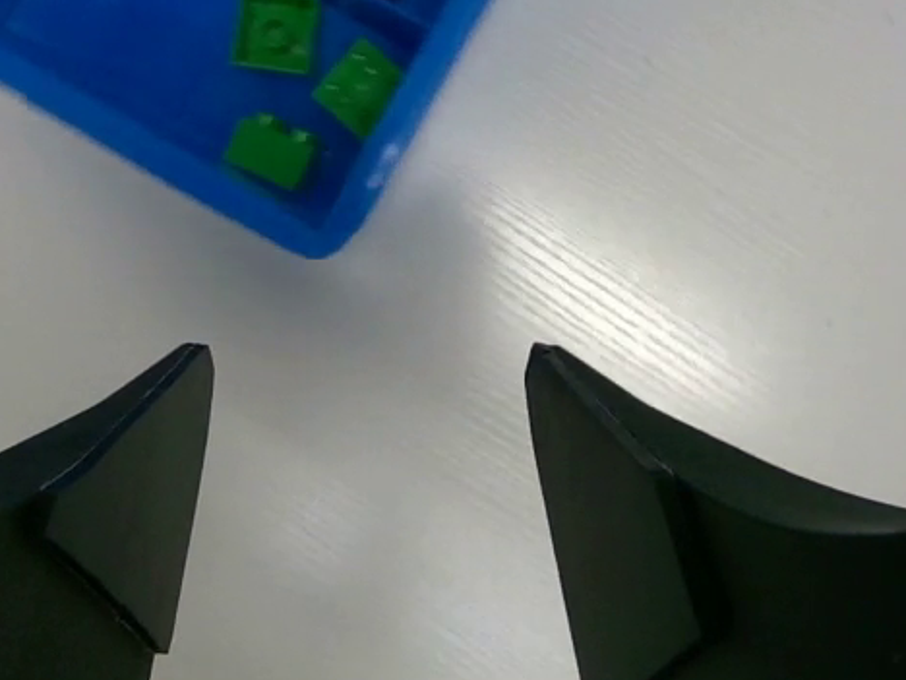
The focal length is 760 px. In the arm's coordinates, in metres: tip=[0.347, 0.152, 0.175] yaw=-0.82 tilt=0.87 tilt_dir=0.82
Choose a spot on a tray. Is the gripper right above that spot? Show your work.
Tray: pixel (80, 99)
Where the gripper would land: (407, 306)
Gap right in the image ≈ -0.108 m
Gap up in the image ≈ 0.076 m
Image right, in the arm's axes = (cos(yaw), sin(yaw)) = (cos(-0.82), sin(-0.82)) = (0.682, -0.731)
Image up, in the arm's axes = (-sin(yaw), cos(yaw)) = (0.731, 0.682)
Move = gap right × image right + gap up × image up = -0.108 × (0.682, -0.731) + 0.076 × (0.731, 0.682) = (-0.018, 0.131) m
New position = tip + move = (0.347, 0.152) + (-0.018, 0.131) = (0.329, 0.283) m
Length of the move = √((-0.018)² + 0.131²) = 0.132 m
Lined up (within 0.02 m)? 0.132 ≥ 0.02, so no
